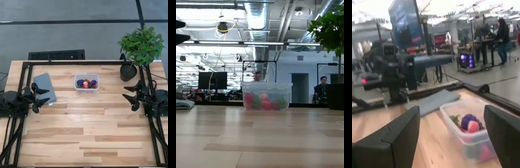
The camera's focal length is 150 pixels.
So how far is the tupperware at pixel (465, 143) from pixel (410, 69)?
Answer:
About 40.0 centimeters
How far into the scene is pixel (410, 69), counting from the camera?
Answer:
About 62.4 centimeters
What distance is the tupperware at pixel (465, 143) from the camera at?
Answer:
About 30.6 centimeters
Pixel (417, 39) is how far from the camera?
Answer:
About 108.0 centimeters
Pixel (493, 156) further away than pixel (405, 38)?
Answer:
No
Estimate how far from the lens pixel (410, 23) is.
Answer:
About 111.7 centimeters
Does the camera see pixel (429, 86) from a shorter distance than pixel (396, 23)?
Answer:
Yes
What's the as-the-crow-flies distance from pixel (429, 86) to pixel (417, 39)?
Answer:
About 38.8 centimeters
